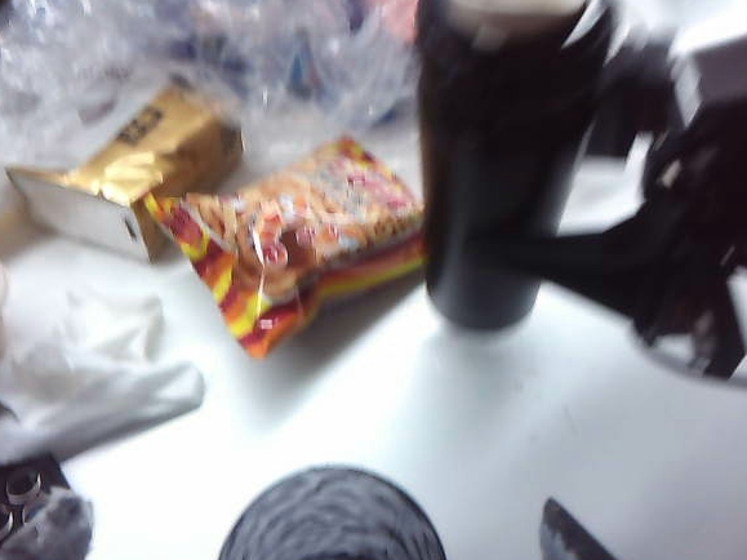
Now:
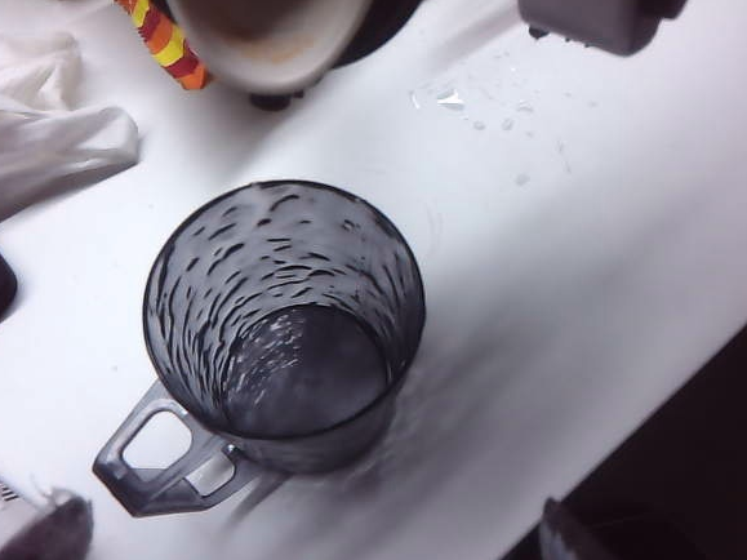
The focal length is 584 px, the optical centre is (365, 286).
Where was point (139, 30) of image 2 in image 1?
[218, 305]
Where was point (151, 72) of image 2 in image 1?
[222, 334]
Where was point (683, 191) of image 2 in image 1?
[676, 455]
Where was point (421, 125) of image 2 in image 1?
[442, 382]
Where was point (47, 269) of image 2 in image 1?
[110, 506]
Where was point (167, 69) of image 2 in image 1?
[238, 340]
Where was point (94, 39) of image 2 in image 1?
[175, 299]
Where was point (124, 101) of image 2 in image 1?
[195, 352]
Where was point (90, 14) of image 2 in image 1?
[174, 278]
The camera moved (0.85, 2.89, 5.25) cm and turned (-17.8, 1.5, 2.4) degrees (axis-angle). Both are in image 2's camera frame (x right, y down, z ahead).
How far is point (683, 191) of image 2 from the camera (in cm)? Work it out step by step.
Match in image 1: (676, 455)
Lens distortion: small
Corrected for the turn = (676, 455) rotated by (17.8, -1.5, -2.4) degrees = (649, 256)
Shift in y = 256 - 191 = 65 px
Pixels from centre = 256 - 286 = -30 px
Depth = (focal length × move down - pixels from centre × move ahead) / shift = (584 × 2.89 - (-30) × 5.25) / 65 = (1687.76 - (-157.5)) / 65 = 1845.26 / 65 = 28.4 cm
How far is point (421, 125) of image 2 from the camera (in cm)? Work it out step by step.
Match in image 1: (442, 382)
Lens distortion: small
Corrected for the turn = (442, 382) rotated by (17.8, -1.5, -2.4) degrees = (426, 196)
Shift in y = 196 - 125 = 71 px
Pixels from centre = 196 - 286 = -90 px
Depth = (focal length × move down - pixels from centre × move ahead) / shift = (584 × 2.89 - (-90) × 5.25) / 71 = (1687.76 - (-472.5)) / 71 = 2160.26 / 71 = 30.4 cm
